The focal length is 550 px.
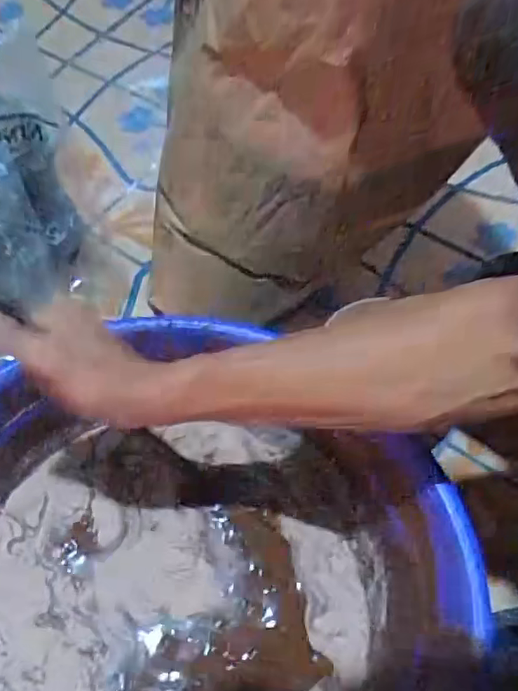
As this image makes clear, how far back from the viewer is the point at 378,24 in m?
0.434

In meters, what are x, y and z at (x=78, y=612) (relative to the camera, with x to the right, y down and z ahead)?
(-0.153, 0.228, 0.406)

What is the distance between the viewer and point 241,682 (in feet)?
1.323

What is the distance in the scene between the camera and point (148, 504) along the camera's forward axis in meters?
0.473

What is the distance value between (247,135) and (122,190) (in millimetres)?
336

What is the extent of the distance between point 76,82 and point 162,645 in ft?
2.733

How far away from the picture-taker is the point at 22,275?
21.44 inches

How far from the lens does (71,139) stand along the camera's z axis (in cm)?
78.4

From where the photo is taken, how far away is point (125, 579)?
430 mm

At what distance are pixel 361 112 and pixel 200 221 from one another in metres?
0.167

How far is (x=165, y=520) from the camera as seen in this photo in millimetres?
465

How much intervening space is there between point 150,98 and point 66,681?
2.662ft

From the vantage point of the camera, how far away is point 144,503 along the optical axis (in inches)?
18.60

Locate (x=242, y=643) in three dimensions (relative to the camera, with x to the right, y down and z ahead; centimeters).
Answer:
(-1.4, 25.4, 42.2)

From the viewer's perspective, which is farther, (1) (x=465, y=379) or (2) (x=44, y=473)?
(2) (x=44, y=473)

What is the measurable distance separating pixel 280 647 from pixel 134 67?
0.876m

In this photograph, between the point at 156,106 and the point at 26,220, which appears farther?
the point at 156,106

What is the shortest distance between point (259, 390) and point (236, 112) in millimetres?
256

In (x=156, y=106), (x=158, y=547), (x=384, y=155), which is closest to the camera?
(x=158, y=547)

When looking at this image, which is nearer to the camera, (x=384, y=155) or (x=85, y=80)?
(x=384, y=155)

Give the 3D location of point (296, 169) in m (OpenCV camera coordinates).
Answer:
(0.020, -0.131, 0.516)

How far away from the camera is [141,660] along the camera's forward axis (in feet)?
1.298

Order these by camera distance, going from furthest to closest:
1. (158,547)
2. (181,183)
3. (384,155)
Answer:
(181,183), (384,155), (158,547)
